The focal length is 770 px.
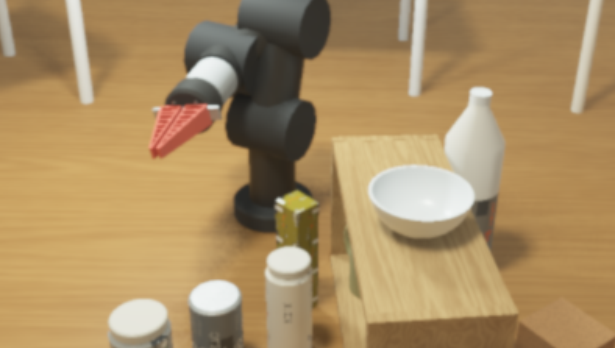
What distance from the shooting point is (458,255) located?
90.4 cm

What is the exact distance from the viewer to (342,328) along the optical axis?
43.43 inches

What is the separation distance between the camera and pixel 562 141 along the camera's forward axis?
1632 millimetres

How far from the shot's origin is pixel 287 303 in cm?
101.2

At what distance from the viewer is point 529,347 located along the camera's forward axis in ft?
3.261

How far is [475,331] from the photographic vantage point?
2.688 feet

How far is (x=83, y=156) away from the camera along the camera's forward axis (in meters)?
1.569

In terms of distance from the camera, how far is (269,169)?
1300mm

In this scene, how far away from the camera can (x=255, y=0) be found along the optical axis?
4.012ft
